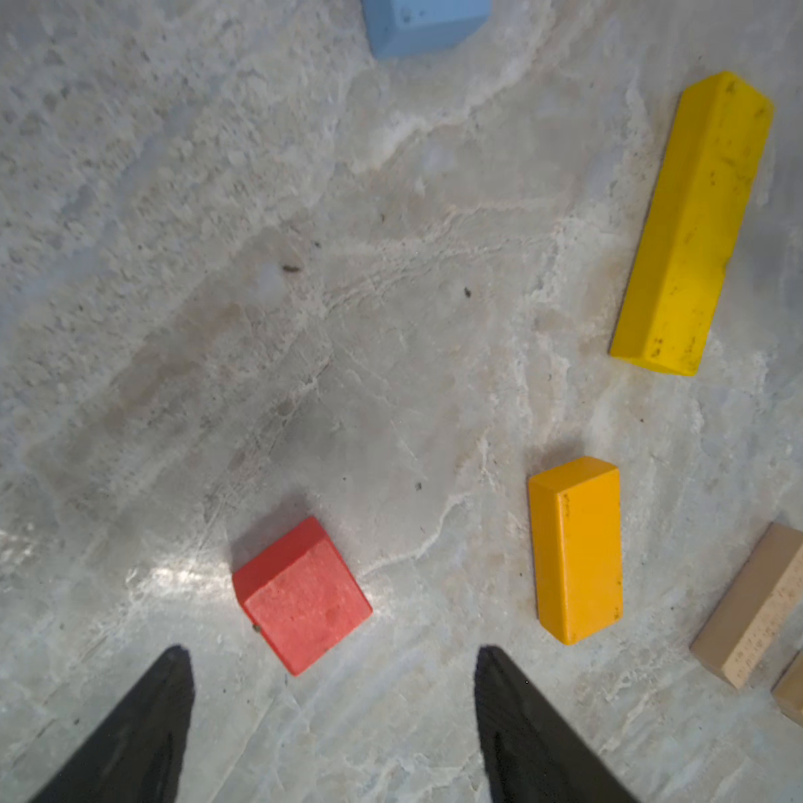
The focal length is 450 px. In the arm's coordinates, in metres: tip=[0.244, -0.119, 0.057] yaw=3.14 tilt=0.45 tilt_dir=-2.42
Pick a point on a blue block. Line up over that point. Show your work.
Blue block: at (401, 35)
Going straight down, the gripper lands at: (297, 581)
Offset right in the picture ≈ 0.029 m
Offset up in the picture ≈ 0.131 m
Picture right, in the arm's axes = (cos(yaw), sin(yaw)) = (cos(3.14), sin(3.14)) = (-1.000, 0.002)
Picture up, in the arm's axes = (-sin(yaw), cos(yaw)) = (-0.002, -1.000)
Move = offset right × picture right + offset up × picture up = 0.029 × (-1.000, 0.002) + 0.131 × (-0.002, -1.000) = (-0.029, -0.131) m
Target = tip + move = (0.244, -0.119) + (-0.029, -0.131) = (0.215, -0.250) m
Distance to move = √((-0.029)² + (-0.131)²) = 0.134 m
Lined up before moving (within 0.02 m)? 0.134 ≥ 0.02, so no
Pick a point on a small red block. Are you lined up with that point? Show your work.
Small red block: at (299, 592)
Going straight down, the gripper lands at: (297, 581)
Offset right in the picture ≈ 0.001 m
Offset up in the picture ≈ -0.003 m
Picture right, in the arm's axes = (cos(yaw), sin(yaw)) = (cos(3.14), sin(3.14)) = (-1.000, 0.002)
Picture up, in the arm's axes = (-sin(yaw), cos(yaw)) = (-0.002, -1.000)
Move = offset right × picture right + offset up × picture up = 0.001 × (-1.000, 0.002) + (-0.003) × (-0.002, -1.000) = (-0.001, 0.003) m
Target = tip + move = (0.244, -0.119) + (-0.001, 0.003) = (0.243, -0.116) m
Distance to move = √((-0.001)² + 0.003²) = 0.003 m
Lined up (within 0.02 m)? 0.003 < 0.02, so yes
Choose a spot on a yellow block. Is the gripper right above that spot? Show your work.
Yellow block: at (727, 112)
Going straight down, the gripper lands at: (297, 581)
Offset right in the picture ≈ 0.149 m
Offset up in the picture ≈ 0.129 m
Picture right, in the arm's axes = (cos(yaw), sin(yaw)) = (cos(3.14), sin(3.14)) = (-1.000, 0.002)
Picture up, in the arm's axes = (-sin(yaw), cos(yaw)) = (-0.002, -1.000)
Move = offset right × picture right + offset up × picture up = 0.149 × (-1.000, 0.002) + 0.129 × (-0.002, -1.000) = (-0.149, -0.129) m
Target = tip + move = (0.244, -0.119) + (-0.149, -0.129) = (0.095, -0.248) m
Distance to move = √((-0.149)² + (-0.129)²) = 0.197 m
Lined up (within 0.02 m)? 0.197 ≥ 0.02, so no
